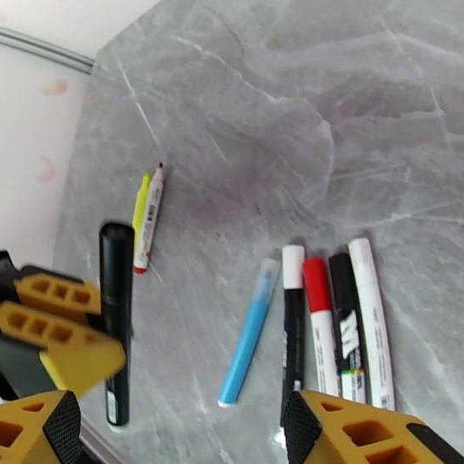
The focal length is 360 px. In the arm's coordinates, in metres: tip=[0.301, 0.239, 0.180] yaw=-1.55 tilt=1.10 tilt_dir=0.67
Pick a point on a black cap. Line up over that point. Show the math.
Black cap: pixel (344, 294)
Going straight down, the gripper lands at: (376, 359)
Offset right in the picture ~ -0.021 m
Offset up in the picture ~ 0.045 m
Picture right, in the arm's axes = (cos(yaw), sin(yaw)) = (cos(-1.55), sin(-1.55)) = (0.021, -1.000)
Picture up, in the arm's axes = (-sin(yaw), cos(yaw)) = (1.000, 0.021)
Move = offset right * picture right + offset up * picture up = -0.021 * (0.021, -1.000) + 0.045 * (1.000, 0.021) = (0.045, 0.022) m
Goal = tip + move = (0.301, 0.239) + (0.045, 0.022) = (0.346, 0.261) m
Length of the move = sqrt(0.045**2 + 0.022**2) = 0.050 m
Lined up before moving (within 0.02 m)? 0.050 >= 0.02, so no
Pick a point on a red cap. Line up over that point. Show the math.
Red cap: pixel (314, 267)
Going straight down, the gripper lands at: (376, 359)
Offset right in the picture ~ -0.043 m
Offset up in the picture ~ 0.068 m
Picture right, in the arm's axes = (cos(yaw), sin(yaw)) = (cos(-1.55), sin(-1.55)) = (0.021, -1.000)
Picture up, in the arm's axes = (-sin(yaw), cos(yaw)) = (1.000, 0.021)
Move = offset right * picture right + offset up * picture up = -0.043 * (0.021, -1.000) + 0.068 * (1.000, 0.021) = (0.067, 0.044) m
Goal = tip + move = (0.301, 0.239) + (0.067, 0.044) = (0.368, 0.283) m
Length of the move = sqrt(0.067**2 + 0.044**2) = 0.080 m
Lined up before moving (within 0.02 m)? 0.080 >= 0.02, so no
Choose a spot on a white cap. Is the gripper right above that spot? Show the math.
White cap: pixel (293, 253)
Going straight down, the gripper lands at: (376, 359)
Offset right in the picture ~ -0.061 m
Offset up in the picture ~ 0.082 m
Picture right, in the arm's axes = (cos(yaw), sin(yaw)) = (cos(-1.55), sin(-1.55)) = (0.021, -1.000)
Picture up, in the arm's axes = (-sin(yaw), cos(yaw)) = (1.000, 0.021)
Move = offset right * picture right + offset up * picture up = -0.061 * (0.021, -1.000) + 0.082 * (1.000, 0.021) = (0.081, 0.063) m
Goal = tip + move = (0.301, 0.239) + (0.081, 0.063) = (0.382, 0.302) m
Length of the move = sqrt(0.081**2 + 0.063**2) = 0.103 m
Lined up (within 0.02 m)? 0.103 >= 0.02, so no
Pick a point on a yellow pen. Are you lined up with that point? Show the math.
Yellow pen: pixel (141, 197)
Going straight down, the gripper lands at: (376, 359)
Offset right in the picture ~ -0.257 m
Offset up in the picture ~ 0.190 m
Picture right, in the arm's axes = (cos(yaw), sin(yaw)) = (cos(-1.55), sin(-1.55)) = (0.021, -1.000)
Picture up, in the arm's axes = (-sin(yaw), cos(yaw)) = (1.000, 0.021)
Move = offset right * picture right + offset up * picture up = -0.257 * (0.021, -1.000) + 0.190 * (1.000, 0.021) = (0.185, 0.261) m
Goal = tip + move = (0.301, 0.239) + (0.185, 0.261) = (0.486, 0.500) m
Length of the move = sqrt(0.185**2 + 0.261**2) = 0.320 m
Lined up (within 0.02 m)? 0.320 >= 0.02, so no
